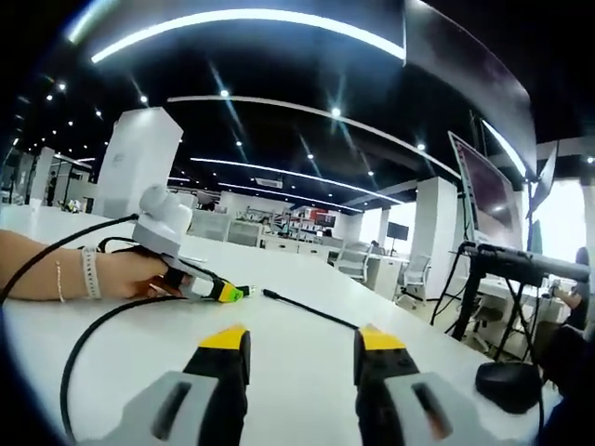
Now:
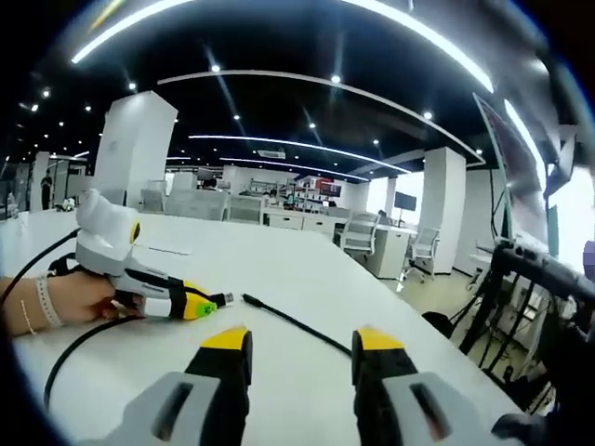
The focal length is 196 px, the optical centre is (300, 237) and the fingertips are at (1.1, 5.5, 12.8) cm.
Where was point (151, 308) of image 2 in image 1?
[197, 286]
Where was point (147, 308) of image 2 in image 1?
[194, 287]
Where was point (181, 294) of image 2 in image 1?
[219, 280]
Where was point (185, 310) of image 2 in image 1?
[221, 293]
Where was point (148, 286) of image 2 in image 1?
[194, 270]
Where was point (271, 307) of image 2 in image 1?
[286, 298]
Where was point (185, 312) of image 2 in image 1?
[221, 295]
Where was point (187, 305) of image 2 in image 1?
[224, 289]
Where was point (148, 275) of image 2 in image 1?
[188, 263]
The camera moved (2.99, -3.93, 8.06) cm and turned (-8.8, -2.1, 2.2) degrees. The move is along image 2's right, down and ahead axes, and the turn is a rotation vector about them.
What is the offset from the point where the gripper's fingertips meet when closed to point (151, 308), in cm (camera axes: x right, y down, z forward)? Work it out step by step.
Match in image 1: (197, 286)
Lens distortion: too large to triangulate
Depth: about 14.0 cm
Right of the camera: about -14.4 cm
Down from the camera: about 6.9 cm
From the fingertips = (right, down, depth) - fingertips = (-14.4, 6.9, 14.0) - (1.1, 5.5, 12.8) = (-15.5, 1.4, 1.2) cm
Between the fingers? no
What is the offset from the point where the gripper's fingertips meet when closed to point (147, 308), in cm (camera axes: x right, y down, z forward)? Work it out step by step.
Match in image 1: (194, 287)
Lens distortion: too large to triangulate
Depth: about 13.6 cm
Right of the camera: about -14.6 cm
Down from the camera: about 6.9 cm
From the fingertips = (right, down, depth) - fingertips = (-14.6, 6.9, 13.6) - (1.1, 5.5, 12.8) = (-15.7, 1.4, 0.8) cm
Between the fingers? no
